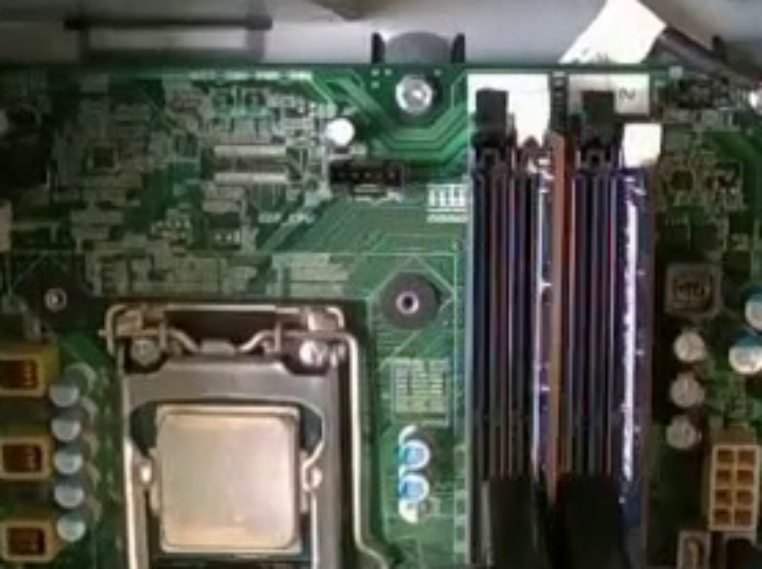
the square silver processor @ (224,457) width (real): 3.0 centimeters
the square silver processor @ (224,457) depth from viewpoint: 22.9 centimeters
